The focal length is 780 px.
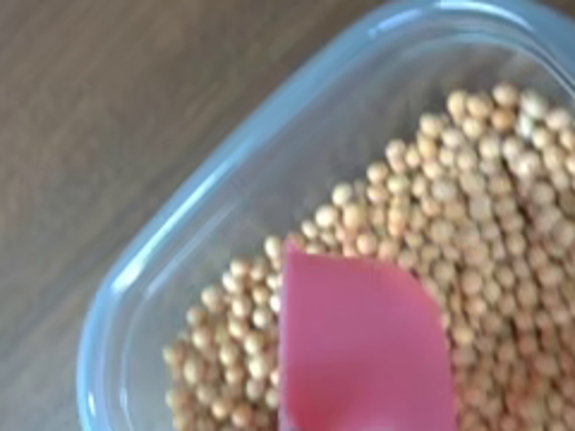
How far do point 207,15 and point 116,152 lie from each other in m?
0.068

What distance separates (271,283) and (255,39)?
113mm

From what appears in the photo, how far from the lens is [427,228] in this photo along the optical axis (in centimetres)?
20.4

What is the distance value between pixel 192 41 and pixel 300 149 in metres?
0.128

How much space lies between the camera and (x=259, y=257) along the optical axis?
0.219 metres

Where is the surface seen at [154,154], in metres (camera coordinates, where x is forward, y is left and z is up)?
(0.310, 0.052, 0.024)

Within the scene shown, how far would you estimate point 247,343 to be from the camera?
0.216m

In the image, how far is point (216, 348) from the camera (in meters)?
0.221

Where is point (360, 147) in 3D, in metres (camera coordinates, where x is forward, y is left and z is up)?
(0.203, -0.019, 0.018)

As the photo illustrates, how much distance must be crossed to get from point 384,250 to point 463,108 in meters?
0.043

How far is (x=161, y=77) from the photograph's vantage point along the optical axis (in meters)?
0.314

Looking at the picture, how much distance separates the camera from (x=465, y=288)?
19.8 centimetres

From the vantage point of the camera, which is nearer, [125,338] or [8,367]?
[125,338]

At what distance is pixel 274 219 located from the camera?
0.212 meters

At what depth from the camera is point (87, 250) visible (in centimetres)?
32.5

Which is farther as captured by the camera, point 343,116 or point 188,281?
point 188,281

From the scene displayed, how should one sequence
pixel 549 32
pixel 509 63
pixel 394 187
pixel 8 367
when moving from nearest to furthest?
pixel 549 32 → pixel 509 63 → pixel 394 187 → pixel 8 367

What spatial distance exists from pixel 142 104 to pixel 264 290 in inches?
5.18

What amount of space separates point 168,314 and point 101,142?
0.132m

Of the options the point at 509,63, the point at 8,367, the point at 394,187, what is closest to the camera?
the point at 509,63

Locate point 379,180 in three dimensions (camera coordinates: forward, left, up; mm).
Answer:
(210, -25, 9)

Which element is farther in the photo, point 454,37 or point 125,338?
point 125,338

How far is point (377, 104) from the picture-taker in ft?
0.623
